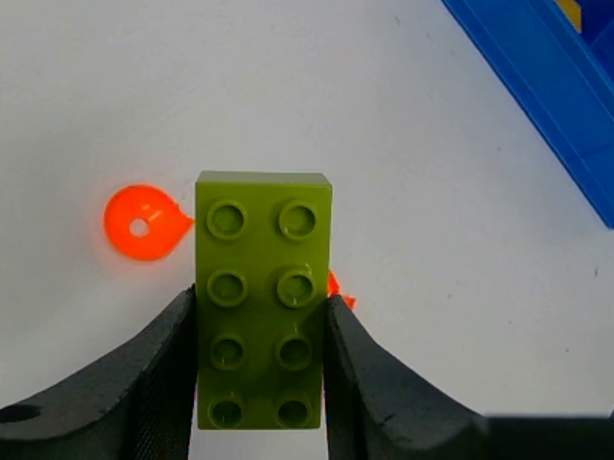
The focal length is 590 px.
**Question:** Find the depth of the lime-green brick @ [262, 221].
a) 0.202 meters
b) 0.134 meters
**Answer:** b

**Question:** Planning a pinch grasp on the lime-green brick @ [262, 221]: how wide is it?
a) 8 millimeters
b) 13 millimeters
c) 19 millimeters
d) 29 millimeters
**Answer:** d

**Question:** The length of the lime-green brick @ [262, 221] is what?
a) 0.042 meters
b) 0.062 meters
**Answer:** b

